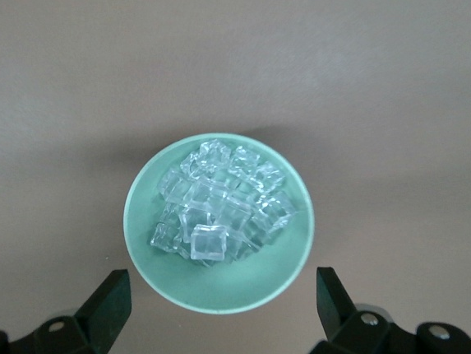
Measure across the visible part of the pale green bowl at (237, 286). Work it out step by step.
Actual size ≈ 13.2 cm
Opposite edges: (124, 223), (313, 223)
Apparent size = 313 - 124 = 189 px
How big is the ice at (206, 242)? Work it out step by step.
Actual size ≈ 2.7 cm
Opposite edges: (190, 242), (225, 243)
Apparent size = √((225 - 190)² + (243 - 242)²) = 35 px
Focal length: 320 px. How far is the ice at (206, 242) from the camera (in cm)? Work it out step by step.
Distance from the camera = focal length × actual size / apparent size = 320 × 2.7 / 35 = 24.7 cm
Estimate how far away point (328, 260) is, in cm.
28.5
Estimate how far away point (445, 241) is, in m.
0.283
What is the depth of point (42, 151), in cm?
26.8
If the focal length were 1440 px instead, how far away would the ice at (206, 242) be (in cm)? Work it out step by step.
Distance from the camera = focal length × actual size / apparent size = 1440 × 2.7 / 35 = 111.1 cm
